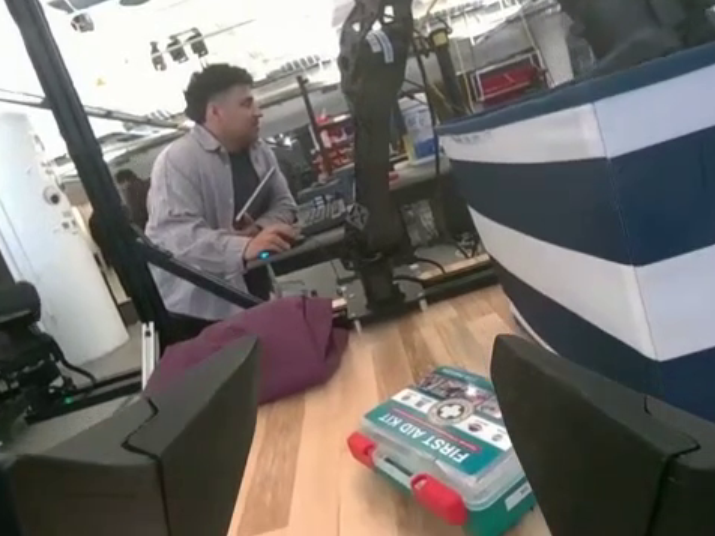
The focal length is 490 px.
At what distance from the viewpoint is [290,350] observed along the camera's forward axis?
0.64 metres

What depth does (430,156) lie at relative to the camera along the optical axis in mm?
1605

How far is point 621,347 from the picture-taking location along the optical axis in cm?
33.4

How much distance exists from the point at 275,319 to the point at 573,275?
42.1cm

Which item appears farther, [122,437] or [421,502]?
[421,502]

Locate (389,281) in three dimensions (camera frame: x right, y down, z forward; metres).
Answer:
(0.050, 0.022, 0.788)

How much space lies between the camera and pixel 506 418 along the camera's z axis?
0.328 feet

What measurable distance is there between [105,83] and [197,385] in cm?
502.6

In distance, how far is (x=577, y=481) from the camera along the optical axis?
0.08 meters

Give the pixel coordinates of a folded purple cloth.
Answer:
(266, 340)

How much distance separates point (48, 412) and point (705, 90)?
0.97 meters

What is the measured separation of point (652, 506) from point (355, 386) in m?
0.55

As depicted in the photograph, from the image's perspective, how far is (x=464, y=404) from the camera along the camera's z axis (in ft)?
1.29

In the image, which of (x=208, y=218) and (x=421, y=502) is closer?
(x=421, y=502)

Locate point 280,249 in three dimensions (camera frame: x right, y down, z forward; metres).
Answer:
(-0.210, -0.048, 1.303)

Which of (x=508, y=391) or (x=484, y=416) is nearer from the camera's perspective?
(x=508, y=391)

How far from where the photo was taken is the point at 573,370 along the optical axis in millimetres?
88

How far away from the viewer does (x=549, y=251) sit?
375mm
